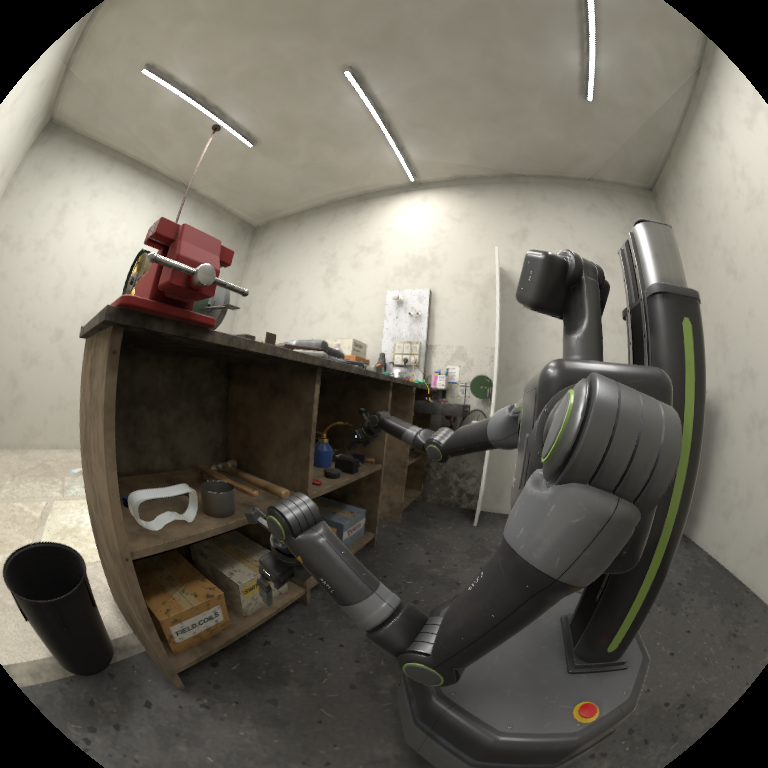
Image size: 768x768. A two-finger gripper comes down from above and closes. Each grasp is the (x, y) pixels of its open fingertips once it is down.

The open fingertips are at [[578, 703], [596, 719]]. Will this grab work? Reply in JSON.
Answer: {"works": true}

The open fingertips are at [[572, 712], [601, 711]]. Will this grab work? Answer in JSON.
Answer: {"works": true}

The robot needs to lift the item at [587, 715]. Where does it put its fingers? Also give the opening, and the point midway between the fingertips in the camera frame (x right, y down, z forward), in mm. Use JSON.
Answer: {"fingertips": [[573, 713], [600, 708]], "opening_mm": 52, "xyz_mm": [308, 496, 134]}

